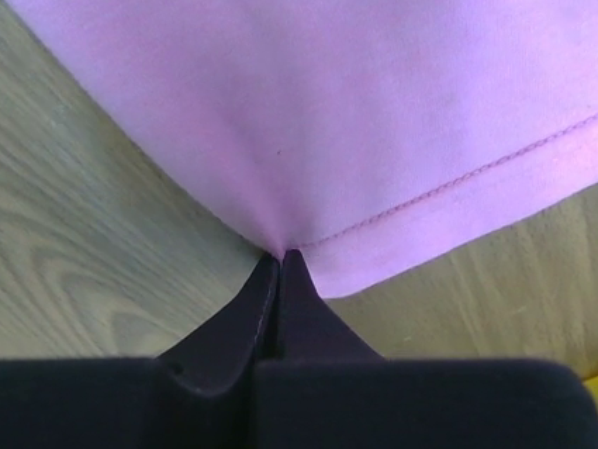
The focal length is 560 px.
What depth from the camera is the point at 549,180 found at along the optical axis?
14.8 centimetres

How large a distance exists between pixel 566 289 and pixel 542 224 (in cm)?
3.8

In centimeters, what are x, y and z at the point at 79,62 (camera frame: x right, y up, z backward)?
(-4.2, 3.1, -10.5)

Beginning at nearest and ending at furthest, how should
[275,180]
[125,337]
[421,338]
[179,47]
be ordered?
1. [179,47]
2. [275,180]
3. [125,337]
4. [421,338]

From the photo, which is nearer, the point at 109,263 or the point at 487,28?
the point at 487,28

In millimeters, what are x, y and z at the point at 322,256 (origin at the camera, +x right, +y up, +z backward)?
(6, -9, -152)

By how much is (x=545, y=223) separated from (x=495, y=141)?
39 millimetres

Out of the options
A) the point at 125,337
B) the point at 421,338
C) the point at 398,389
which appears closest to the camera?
the point at 398,389

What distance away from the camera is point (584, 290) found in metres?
0.19

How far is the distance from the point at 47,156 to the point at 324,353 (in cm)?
7.6

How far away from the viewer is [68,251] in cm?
13.8

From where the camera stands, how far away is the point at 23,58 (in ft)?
0.34

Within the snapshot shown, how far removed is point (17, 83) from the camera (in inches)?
4.19

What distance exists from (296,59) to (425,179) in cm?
4.9

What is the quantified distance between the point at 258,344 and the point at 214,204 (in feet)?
0.18

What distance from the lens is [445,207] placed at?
0.15m

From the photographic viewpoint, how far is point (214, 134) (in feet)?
0.40

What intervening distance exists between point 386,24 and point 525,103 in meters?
0.04

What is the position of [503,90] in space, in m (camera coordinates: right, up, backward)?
(0.047, 0.031, -0.126)

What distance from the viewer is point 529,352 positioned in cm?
20.9

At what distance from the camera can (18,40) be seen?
0.10 metres

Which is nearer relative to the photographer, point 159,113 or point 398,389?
point 398,389
